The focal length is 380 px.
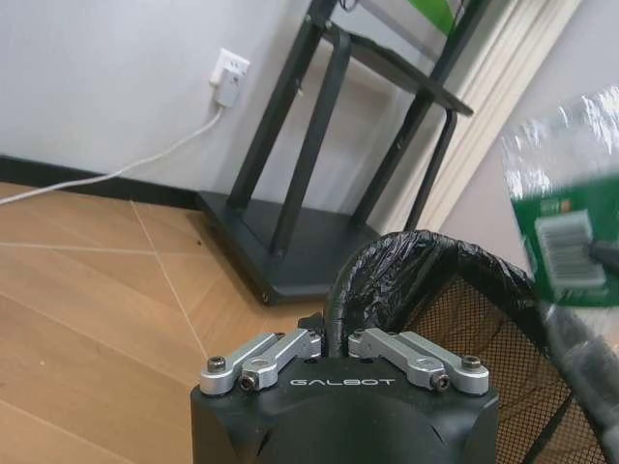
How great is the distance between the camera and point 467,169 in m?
1.500

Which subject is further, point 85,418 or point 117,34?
point 117,34

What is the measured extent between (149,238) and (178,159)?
237 mm

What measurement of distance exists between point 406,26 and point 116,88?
840 mm

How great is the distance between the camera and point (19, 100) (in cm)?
74.1

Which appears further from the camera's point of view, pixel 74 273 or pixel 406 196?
pixel 406 196

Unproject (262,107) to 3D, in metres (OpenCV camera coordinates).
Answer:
(-0.132, -0.354, 1.034)

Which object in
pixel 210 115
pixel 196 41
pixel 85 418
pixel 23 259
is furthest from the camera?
pixel 210 115

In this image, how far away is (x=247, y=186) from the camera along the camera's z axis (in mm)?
989

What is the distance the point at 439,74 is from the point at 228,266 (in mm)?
869

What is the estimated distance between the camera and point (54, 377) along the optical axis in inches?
19.38

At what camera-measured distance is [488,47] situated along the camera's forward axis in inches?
47.07

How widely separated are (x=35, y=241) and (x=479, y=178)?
1.501m

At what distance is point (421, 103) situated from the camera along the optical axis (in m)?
1.213

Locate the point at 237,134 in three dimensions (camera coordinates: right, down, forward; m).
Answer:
(-0.201, -0.282, 1.039)

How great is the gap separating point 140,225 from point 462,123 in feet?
3.570

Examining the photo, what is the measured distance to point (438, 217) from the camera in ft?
5.182

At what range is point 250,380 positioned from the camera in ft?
0.446

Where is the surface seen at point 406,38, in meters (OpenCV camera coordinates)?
(0.294, -0.616, 1.164)

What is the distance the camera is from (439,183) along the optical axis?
1449 mm

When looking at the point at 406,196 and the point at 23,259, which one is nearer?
the point at 23,259

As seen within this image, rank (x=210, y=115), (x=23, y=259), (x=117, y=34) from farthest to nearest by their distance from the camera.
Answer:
(x=210, y=115)
(x=117, y=34)
(x=23, y=259)

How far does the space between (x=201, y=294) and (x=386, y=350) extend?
2.215 feet
